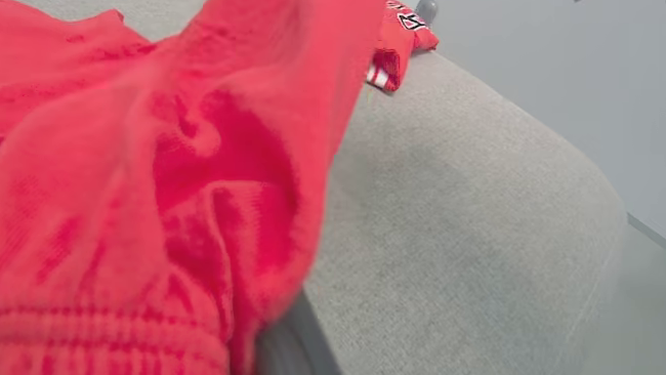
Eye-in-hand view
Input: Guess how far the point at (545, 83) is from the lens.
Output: 115.9 cm
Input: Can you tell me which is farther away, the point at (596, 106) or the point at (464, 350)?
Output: the point at (596, 106)
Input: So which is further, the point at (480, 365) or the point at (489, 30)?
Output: the point at (489, 30)
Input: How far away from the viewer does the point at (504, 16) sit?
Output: 116.6 cm
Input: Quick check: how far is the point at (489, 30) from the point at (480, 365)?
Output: 105.2 cm
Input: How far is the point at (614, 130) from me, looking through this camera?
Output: 112.0 cm
